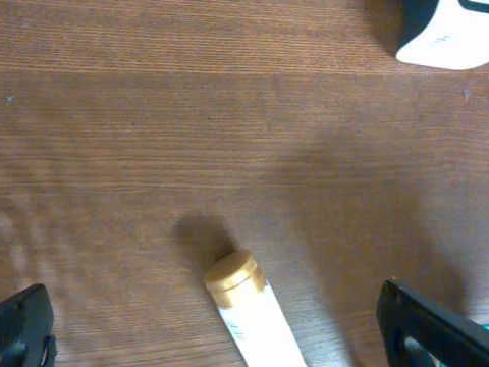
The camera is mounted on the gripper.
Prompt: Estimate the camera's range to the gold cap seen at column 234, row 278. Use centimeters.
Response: 26 cm.

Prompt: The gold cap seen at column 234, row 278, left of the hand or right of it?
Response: Right.

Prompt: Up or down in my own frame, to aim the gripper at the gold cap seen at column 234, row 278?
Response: Down.

